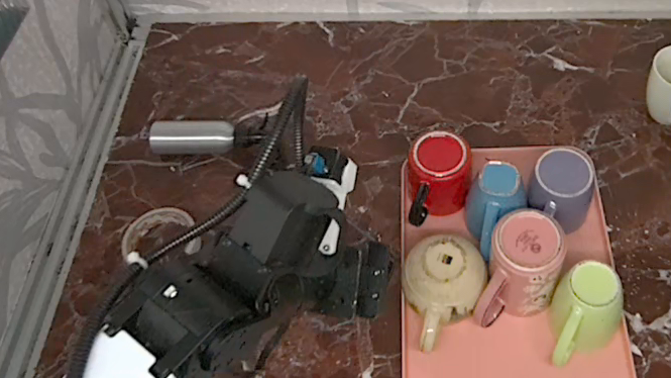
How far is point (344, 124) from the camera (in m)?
1.106
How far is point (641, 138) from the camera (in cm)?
109.0
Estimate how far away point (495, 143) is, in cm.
109.6
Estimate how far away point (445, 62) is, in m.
1.183
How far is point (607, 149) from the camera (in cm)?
108.1
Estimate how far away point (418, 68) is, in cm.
117.8
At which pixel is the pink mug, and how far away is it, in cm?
(528, 241), 85.4 cm
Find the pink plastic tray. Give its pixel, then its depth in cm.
(590, 242), 98.2 cm
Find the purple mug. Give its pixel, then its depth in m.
(563, 176), 0.946 m
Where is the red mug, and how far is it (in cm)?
(439, 159), 96.1 cm
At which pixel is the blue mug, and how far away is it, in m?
(497, 186), 0.910 m
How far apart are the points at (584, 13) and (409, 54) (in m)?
0.316
